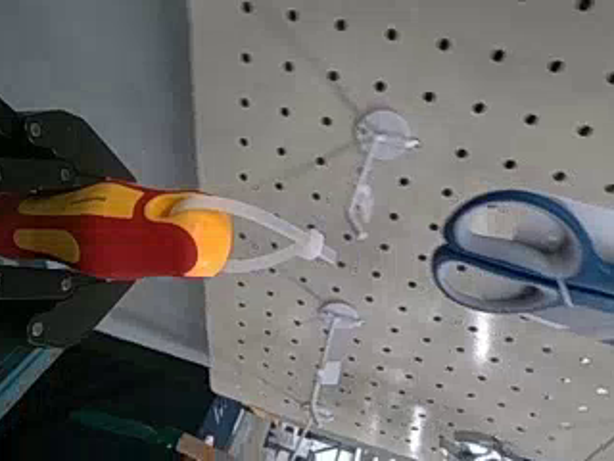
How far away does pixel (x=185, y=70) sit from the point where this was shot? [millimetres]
Around 320 millimetres

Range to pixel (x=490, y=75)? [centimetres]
Around 22.8 centimetres

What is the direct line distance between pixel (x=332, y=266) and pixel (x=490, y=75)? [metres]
Around 0.179 metres

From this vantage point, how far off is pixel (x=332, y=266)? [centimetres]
Around 34.0 centimetres

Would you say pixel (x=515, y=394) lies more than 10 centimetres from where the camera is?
Yes

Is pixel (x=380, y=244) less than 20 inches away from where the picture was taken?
Yes

